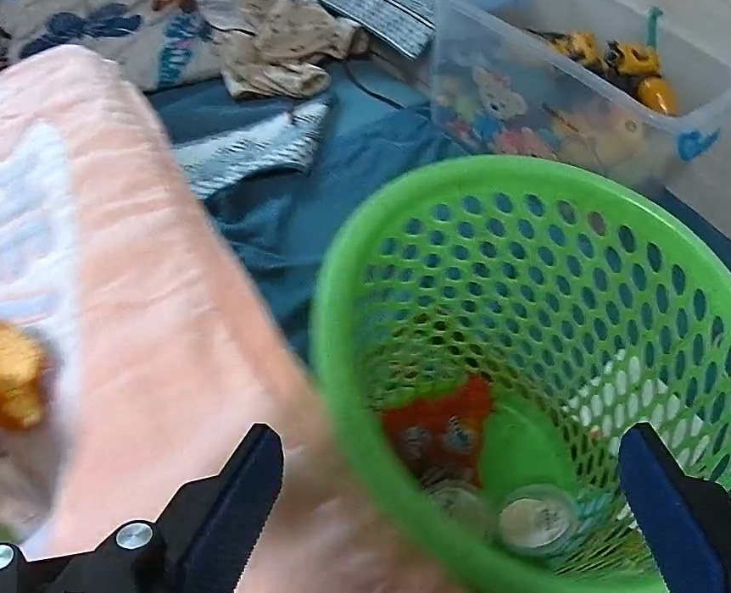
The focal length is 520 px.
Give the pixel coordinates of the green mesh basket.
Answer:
[534,169]

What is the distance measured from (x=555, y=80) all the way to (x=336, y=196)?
332mm

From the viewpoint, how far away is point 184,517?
0.082 meters

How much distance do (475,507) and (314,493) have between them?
238mm

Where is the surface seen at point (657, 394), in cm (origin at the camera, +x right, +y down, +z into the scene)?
(20.8, 7.2, 32.9)

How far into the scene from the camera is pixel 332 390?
20.2 cm

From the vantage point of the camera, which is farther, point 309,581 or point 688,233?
point 688,233

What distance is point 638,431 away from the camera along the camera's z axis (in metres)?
0.097

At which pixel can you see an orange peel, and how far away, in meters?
(5, 385), 0.189 meters

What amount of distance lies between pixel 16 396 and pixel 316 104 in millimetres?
738

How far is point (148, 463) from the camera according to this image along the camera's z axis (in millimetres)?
194

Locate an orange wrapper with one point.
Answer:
(442,429)

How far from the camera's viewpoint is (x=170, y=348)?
22.5 centimetres

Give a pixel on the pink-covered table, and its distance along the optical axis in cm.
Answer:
[125,261], 25.5 cm

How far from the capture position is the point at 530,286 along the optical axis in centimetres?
37.9

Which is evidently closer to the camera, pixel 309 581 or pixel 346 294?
pixel 309 581

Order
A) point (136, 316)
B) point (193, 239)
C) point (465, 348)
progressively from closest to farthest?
point (136, 316)
point (193, 239)
point (465, 348)

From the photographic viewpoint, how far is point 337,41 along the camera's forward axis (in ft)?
2.979

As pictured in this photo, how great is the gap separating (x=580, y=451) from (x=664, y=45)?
65.5cm

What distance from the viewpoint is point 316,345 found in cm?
21.6

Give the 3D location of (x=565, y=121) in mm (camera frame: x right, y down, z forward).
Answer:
(252, -228, 611)
